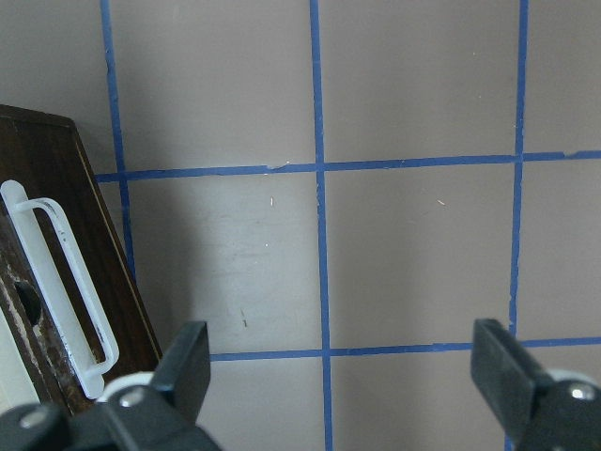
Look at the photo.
So how far away from us is pixel column 327, row 266 in this picture?
545 mm
What depth does the camera see pixel column 492, row 51 at?
508 mm
Tell me how far into the scene pixel column 164, row 52 sits, measured from the camera.
506 mm
Distance of pixel column 579, row 140 from the lens?
524 mm
how far between pixel column 323, row 144 and pixel column 492, row 51
222 mm
Using depth, how far is pixel column 579, row 140 from pixel column 164, row 52?
500 mm
From the viewpoint of this shot, is pixel column 323, row 144 under 300 mm away?
no
Estimate depth: pixel column 362, row 132.
521 mm
